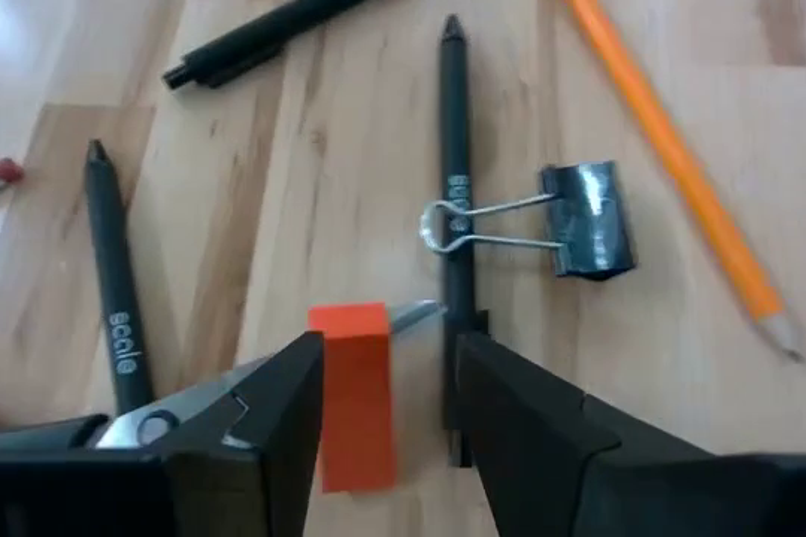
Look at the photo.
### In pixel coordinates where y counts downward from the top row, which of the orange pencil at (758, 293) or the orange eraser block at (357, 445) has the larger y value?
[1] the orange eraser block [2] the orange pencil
1

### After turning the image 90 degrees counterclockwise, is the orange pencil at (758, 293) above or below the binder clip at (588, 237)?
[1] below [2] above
2

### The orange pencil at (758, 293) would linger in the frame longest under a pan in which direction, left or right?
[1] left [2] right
2

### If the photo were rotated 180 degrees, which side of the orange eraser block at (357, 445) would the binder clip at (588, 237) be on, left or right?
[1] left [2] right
1

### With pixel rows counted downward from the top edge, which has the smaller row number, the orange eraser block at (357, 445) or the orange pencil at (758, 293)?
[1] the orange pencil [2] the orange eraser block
1

